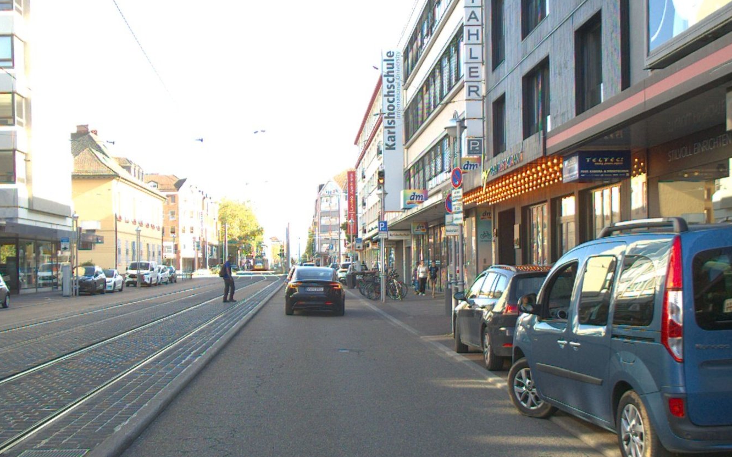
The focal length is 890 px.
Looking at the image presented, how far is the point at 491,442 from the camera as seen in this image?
7.69 metres

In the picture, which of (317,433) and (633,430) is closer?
(633,430)

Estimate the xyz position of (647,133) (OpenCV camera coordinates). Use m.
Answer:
(4.74, -1.52, 15.30)

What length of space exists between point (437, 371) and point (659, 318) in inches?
267

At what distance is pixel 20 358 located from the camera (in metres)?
14.0

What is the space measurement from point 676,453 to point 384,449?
2.31m

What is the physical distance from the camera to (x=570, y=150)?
1719cm

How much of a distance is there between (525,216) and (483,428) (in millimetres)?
19666

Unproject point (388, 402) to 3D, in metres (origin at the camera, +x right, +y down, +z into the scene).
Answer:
(0.25, 1.88, 10.03)

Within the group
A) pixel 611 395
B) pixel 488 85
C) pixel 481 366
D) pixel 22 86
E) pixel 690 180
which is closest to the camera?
pixel 611 395

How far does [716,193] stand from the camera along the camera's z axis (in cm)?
1762

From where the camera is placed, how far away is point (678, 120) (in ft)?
45.7

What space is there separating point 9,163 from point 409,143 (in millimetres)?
25638

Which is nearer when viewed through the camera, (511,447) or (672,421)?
(672,421)

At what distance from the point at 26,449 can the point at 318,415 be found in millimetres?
3045

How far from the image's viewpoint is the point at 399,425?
334 inches

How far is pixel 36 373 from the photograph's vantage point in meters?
12.0

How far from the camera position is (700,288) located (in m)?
5.80

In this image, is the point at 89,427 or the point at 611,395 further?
the point at 89,427

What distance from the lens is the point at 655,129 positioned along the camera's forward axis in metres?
14.9

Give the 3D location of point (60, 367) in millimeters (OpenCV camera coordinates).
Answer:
(-4537, 1960, 12918)

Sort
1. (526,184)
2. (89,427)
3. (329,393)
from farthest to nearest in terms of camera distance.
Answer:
1. (526,184)
2. (329,393)
3. (89,427)

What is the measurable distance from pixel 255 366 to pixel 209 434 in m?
5.47
